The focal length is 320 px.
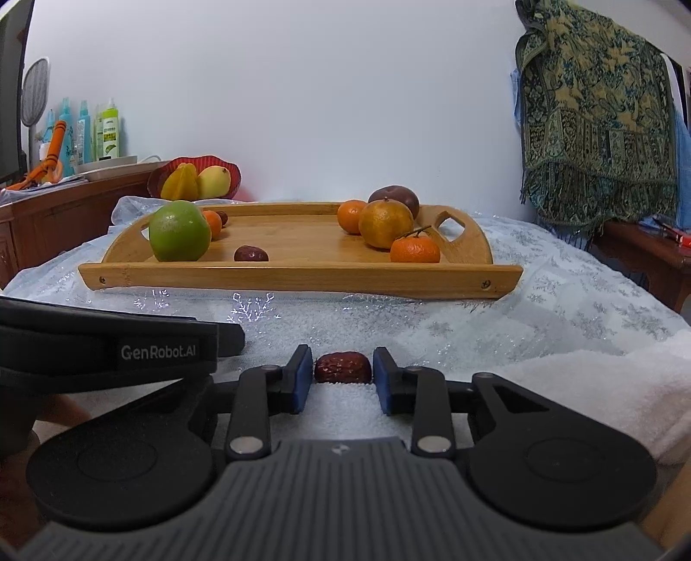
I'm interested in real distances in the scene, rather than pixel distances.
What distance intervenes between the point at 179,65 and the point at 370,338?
2.936ft

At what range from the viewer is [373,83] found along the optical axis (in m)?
0.662

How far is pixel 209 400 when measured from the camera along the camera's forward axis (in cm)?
8.0

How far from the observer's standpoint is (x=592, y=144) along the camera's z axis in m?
0.548

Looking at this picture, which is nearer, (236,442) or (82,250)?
(236,442)

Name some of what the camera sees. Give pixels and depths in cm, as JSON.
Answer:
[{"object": "tray", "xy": [302, 276], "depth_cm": 21.7}]

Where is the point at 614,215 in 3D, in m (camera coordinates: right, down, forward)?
(0.648, -0.144, 0.549)

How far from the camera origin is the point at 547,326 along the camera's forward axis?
192mm

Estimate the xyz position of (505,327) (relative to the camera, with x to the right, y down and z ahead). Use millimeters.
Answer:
(110, 35, 195)

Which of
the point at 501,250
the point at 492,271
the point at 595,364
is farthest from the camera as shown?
the point at 501,250

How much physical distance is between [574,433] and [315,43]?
0.841 meters

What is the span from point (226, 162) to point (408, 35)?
54.6 centimetres

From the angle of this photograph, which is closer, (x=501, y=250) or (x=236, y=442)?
(x=236, y=442)

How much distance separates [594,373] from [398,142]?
0.700 meters

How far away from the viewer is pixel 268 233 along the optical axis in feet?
1.163

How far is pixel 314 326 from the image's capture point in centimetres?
19.9

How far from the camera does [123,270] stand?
217 millimetres

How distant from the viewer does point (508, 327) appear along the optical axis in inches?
7.64
